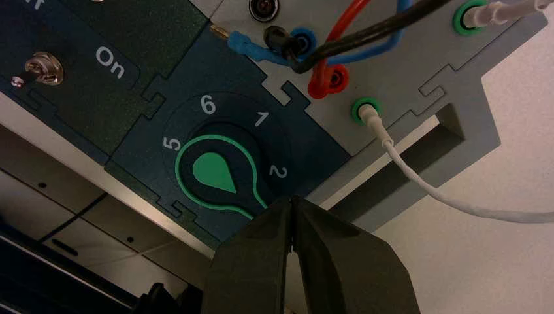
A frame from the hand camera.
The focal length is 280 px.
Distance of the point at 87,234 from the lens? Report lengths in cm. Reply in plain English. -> Roughly 40.7 centimetres.
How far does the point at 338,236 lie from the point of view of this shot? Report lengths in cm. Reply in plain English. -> Roughly 8.9 centimetres from the viewpoint.
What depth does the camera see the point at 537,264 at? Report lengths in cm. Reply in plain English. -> 27.3 centimetres.
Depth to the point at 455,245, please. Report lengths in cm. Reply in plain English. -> Somewhere near 27.3 centimetres.
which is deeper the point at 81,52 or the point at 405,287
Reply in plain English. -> The farther one is the point at 81,52.
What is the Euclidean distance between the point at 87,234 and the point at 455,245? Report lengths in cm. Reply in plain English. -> Approximately 47.7 centimetres.
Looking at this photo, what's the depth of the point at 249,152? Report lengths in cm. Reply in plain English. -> The point at 249,152 sits about 13.6 centimetres away.
